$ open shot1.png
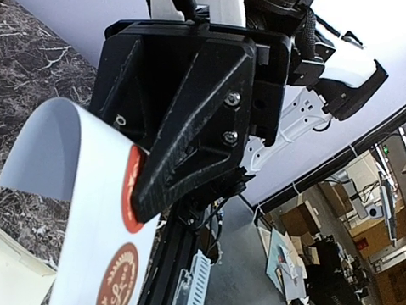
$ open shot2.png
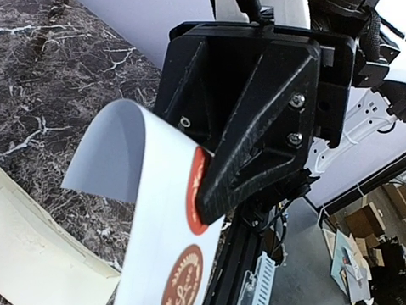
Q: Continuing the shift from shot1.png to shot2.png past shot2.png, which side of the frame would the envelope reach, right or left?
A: right
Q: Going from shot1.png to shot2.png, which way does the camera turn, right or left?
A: left
